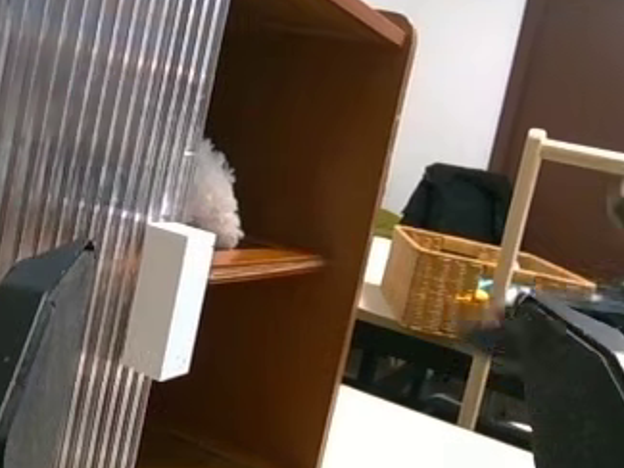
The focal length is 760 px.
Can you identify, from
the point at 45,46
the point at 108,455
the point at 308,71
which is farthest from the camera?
the point at 308,71

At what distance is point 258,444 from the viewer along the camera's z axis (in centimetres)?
51.7

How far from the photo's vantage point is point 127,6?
0.250 m

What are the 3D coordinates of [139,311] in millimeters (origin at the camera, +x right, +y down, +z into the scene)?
(-66, 30, 286)

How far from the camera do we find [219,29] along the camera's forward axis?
0.973 ft

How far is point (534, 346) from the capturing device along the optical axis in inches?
4.26

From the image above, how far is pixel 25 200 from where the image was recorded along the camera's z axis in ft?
0.754

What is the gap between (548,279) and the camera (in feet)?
3.809

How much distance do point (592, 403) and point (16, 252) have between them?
0.617ft

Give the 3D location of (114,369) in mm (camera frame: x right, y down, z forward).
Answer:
(-76, 52, 287)

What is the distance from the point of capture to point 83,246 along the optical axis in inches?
4.18

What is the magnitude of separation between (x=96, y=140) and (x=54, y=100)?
0.078 ft

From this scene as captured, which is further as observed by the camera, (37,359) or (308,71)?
(308,71)

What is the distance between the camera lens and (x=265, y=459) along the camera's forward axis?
0.516 m

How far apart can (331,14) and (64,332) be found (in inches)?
13.13

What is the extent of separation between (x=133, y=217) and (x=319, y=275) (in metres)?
0.229

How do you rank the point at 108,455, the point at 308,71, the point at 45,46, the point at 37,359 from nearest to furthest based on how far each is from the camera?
the point at 37,359, the point at 45,46, the point at 108,455, the point at 308,71

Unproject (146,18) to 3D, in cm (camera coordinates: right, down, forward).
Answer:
(-5.8, -7.5, 25.9)

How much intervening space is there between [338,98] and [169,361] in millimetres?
244

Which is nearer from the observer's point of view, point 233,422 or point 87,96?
point 87,96

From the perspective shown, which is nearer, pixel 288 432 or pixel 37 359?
pixel 37 359

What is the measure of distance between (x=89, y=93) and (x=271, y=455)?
13.33 inches

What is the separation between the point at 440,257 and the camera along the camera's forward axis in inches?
46.67
